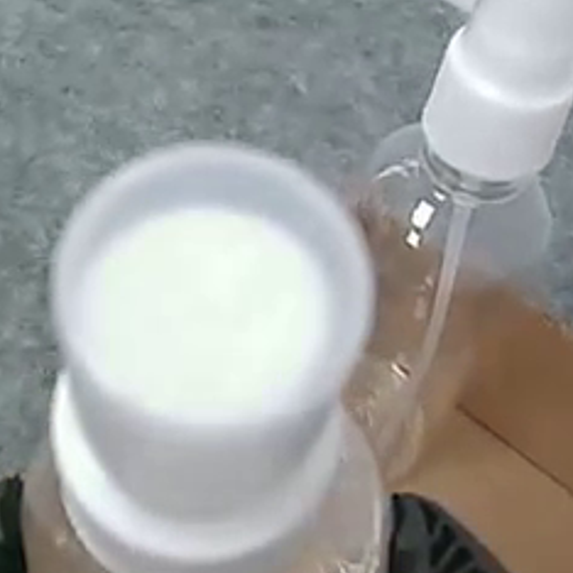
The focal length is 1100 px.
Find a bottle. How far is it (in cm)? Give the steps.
Position in the image: (449, 199)
Opposite edges: (379, 146), (547, 241)
Size in pixels = sqrt((547 - 379)^2 + (241 - 146)^2) = 193 px
Physical size: about 3.7 cm
Depth = focal length * physical size / size in pixels = 1100 * 3.7 / 193 = 21.1 cm
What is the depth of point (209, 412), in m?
0.076
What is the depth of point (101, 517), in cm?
9.9
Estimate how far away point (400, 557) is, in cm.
11.9
